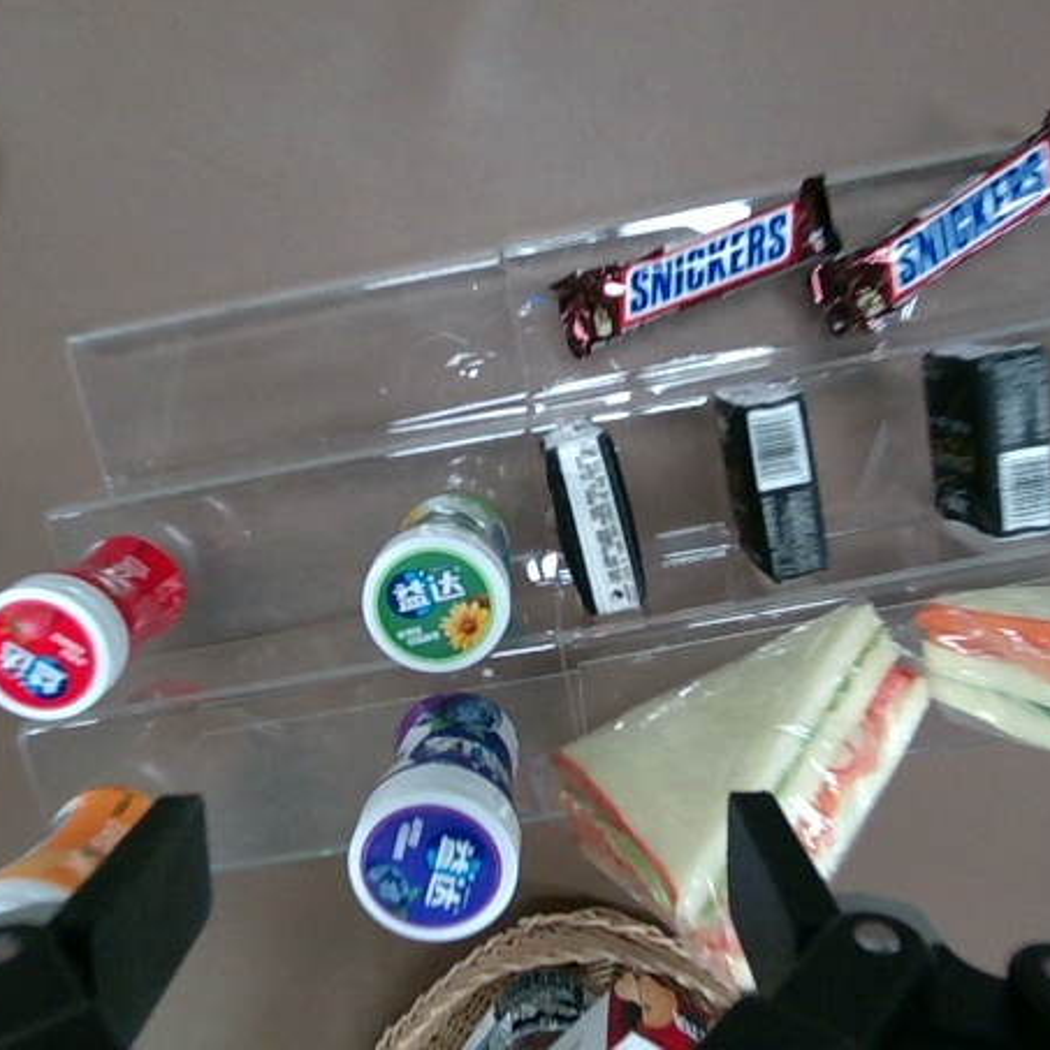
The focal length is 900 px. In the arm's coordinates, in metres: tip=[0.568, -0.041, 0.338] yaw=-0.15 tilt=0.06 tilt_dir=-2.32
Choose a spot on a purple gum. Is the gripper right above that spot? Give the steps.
Purple gum: pixel (434, 849)
Spot straight below the gripper: (538, 481)
Error right in the image ≈ -0.027 m
Error up in the image ≈ -0.081 m
Image right, in the arm's axes = (cos(yaw), sin(yaw)) = (cos(-0.15), sin(-0.15)) = (0.989, -0.149)
Image up, in the arm's axes = (-sin(yaw), cos(yaw)) = (0.149, 0.989)
Move = error right * image right + error up * image up = -0.027 * (0.989, -0.149) + (-0.081) * (0.149, 0.989) = (-0.039, -0.076) m
Goal = tip + move = (0.568, -0.041) + (-0.039, -0.076) = (0.529, -0.117) m
Length of the move = sqrt((-0.039)^2 + (-0.076)^2) = 0.085 m
Lined up (within 0.02 m)? 0.085 >= 0.02, so no
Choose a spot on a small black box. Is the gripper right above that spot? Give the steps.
Small black box: pixel (592, 520)
Spot straight below the gripper: (538, 481)
Error right in the image ≈ 0.025 m
Error up in the image ≈ 0.007 m, after correcting for the viewing angle (in raw pixels, the point is below the landing spot)
Image right, in the arm's axes = (cos(yaw), sin(yaw)) = (cos(-0.15), sin(-0.15)) = (0.989, -0.149)
Image up, in the arm's axes = (-sin(yaw), cos(yaw)) = (0.149, 0.989)
Move = error right * image right + error up * image up = 0.025 * (0.989, -0.149) + 0.007 * (0.149, 0.989) = (0.026, 0.003) m
Goal = tip + move = (0.568, -0.041) + (0.026, 0.003) = (0.594, -0.038) m
Length of the move = sqrt(0.026^2 + 0.003^2) = 0.026 m
Lined up (within 0.02 m)? 0.026 >= 0.02, so no
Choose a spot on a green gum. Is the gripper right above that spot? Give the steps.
Green gum: pixel (434, 599)
Spot straight below the gripper: (538, 481)
Error right in the image ≈ -0.034 m
Error up in the image ≈ -0.016 m
Image right, in the arm's axes = (cos(yaw), sin(yaw)) = (cos(-0.15), sin(-0.15)) = (0.989, -0.149)
Image up, in the arm's axes = (-sin(yaw), cos(yaw)) = (0.149, 0.989)
Move = error right * image right + error up * image up = -0.034 * (0.989, -0.149) + (-0.016) * (0.149, 0.989) = (-0.036, -0.011) m
Goal = tip + move = (0.568, -0.041) + (-0.036, -0.011) = (0.532, -0.052) m
Length of the move = sqrt((-0.036)^2 + (-0.011)^2) = 0.038 m
Lined up (within 0.02 m)? 0.038 >= 0.02, so no
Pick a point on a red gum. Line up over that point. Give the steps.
Red gum: pixel (70, 636)
Spot straight below the gripper: (538, 481)
Error right in the image ≈ -0.173 m
Error up in the image ≈ -0.029 m
Image right, in the arm's axes = (cos(yaw), sin(yaw)) = (cos(-0.15), sin(-0.15)) = (0.989, -0.149)
Image up, in the arm's axes = (-sin(yaw), cos(yaw)) = (0.149, 0.989)
Move = error right * image right + error up * image up = -0.173 * (0.989, -0.149) + (-0.029) * (0.149, 0.989) = (-0.175, -0.003) m
Goal = tip + move = (0.568, -0.041) + (-0.175, -0.003) = (0.393, -0.044) m
Length of the move = sqrt((-0.175)^2 + (-0.003)^2) = 0.175 m
Lined up before the move (within 0.02 m)? 0.175 >= 0.02, so no
